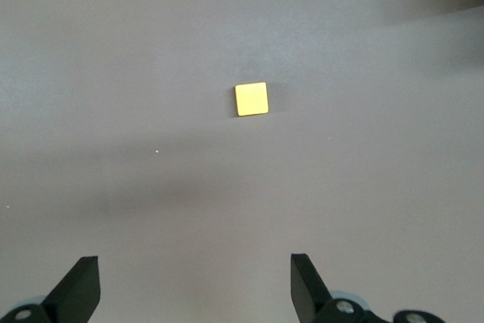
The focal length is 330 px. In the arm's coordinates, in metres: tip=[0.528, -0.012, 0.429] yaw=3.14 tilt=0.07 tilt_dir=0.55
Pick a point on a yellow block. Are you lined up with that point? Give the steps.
Yellow block: pixel (251, 96)
Spot straight below the gripper: (221, 139)
Error right in the picture ≈ 0.050 m
Error up in the picture ≈ 0.076 m
Picture right, in the arm's axes = (cos(yaw), sin(yaw)) = (cos(3.14), sin(3.14)) = (-1.000, 0.002)
Picture up, in the arm's axes = (-sin(yaw), cos(yaw)) = (-0.002, -1.000)
Move = error right × picture right + error up × picture up = 0.050 × (-1.000, 0.002) + 0.076 × (-0.002, -1.000) = (-0.050, -0.076) m
New position = tip + move = (0.528, -0.012) + (-0.050, -0.076) = (0.478, -0.088) m
Length of the move = √((-0.050)² + (-0.076)²) = 0.091 m
Lined up (within 0.02 m)? 0.091 ≥ 0.02, so no
